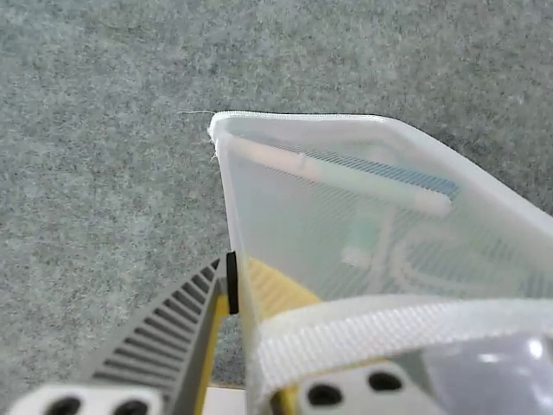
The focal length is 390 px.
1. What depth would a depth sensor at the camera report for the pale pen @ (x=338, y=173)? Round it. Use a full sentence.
Seen from the camera, the pale pen @ (x=338, y=173) lies at a depth of 8 in.
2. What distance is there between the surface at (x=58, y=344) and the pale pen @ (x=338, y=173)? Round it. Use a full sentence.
A string stretched from the surface at (x=58, y=344) to the pale pen @ (x=338, y=173) would measure 8 in.
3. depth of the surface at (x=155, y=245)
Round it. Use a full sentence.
The z-distance from the camera to the surface at (x=155, y=245) is 10 in.
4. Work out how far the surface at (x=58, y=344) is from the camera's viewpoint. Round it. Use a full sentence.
In this image, the depth of the surface at (x=58, y=344) is roughly 10 in.
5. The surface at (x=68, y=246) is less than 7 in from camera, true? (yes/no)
no
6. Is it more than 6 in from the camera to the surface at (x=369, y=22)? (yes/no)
yes
